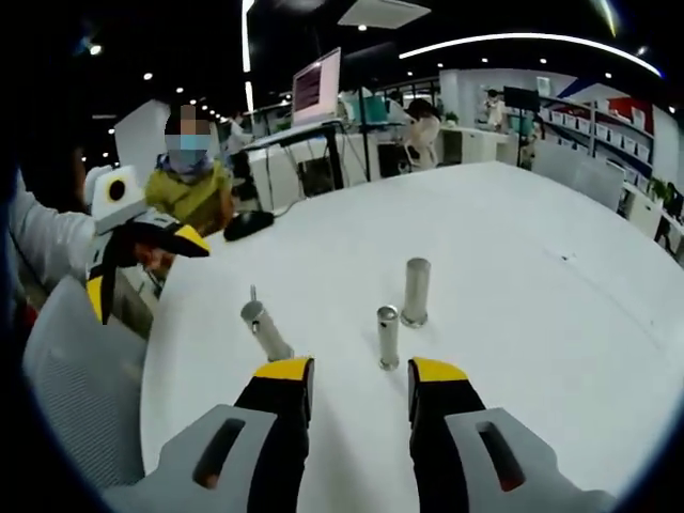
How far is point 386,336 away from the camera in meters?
0.143

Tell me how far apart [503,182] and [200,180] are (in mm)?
1072

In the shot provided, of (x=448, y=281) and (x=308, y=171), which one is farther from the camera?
(x=308, y=171)

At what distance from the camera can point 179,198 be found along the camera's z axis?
0.652m

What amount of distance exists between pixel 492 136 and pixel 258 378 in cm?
364.0

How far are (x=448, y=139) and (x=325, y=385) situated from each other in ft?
12.820

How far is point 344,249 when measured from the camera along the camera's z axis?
0.321m

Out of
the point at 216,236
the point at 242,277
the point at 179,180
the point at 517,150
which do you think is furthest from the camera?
the point at 517,150

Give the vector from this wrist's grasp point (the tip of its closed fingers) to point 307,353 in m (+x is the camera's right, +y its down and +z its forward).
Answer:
(-0.044, 0.021, 0.062)

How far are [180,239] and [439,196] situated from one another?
1.549ft

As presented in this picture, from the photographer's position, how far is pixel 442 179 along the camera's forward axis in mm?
558

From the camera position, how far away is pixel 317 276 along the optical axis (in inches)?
10.94

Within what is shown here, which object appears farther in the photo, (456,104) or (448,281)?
(456,104)

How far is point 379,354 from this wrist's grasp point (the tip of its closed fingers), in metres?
0.060

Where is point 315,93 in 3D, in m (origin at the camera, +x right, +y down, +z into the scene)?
(-0.117, -0.534, 0.575)

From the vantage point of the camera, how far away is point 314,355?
0.186 metres

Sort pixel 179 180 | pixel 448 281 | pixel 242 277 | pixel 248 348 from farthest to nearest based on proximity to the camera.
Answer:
1. pixel 179 180
2. pixel 242 277
3. pixel 448 281
4. pixel 248 348

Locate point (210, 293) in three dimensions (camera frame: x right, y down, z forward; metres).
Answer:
(-0.200, 0.046, 0.271)

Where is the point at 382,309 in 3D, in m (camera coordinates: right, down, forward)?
(0.019, 0.031, 0.140)

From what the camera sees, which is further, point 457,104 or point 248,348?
point 457,104

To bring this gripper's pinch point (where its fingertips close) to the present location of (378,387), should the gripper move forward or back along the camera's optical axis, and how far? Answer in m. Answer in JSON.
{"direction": "forward", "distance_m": 0.028}

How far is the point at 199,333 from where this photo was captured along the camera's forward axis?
0.691ft

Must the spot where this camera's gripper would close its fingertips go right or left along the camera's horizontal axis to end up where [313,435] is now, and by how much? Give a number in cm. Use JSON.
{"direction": "left", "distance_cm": 3.2}

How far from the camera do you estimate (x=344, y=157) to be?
1807mm

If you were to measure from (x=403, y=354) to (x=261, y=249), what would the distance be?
277 mm

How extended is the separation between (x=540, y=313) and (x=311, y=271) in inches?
10.98

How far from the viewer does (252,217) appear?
410mm
